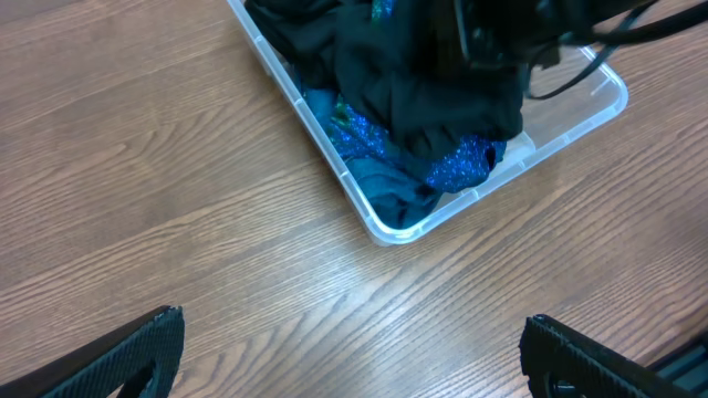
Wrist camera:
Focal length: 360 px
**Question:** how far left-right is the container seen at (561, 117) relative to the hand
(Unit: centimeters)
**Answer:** right by 22.7

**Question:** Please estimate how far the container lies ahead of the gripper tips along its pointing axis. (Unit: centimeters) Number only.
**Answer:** 32.2

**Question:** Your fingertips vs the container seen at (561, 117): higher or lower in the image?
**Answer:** lower

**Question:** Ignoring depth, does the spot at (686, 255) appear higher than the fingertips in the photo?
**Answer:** yes

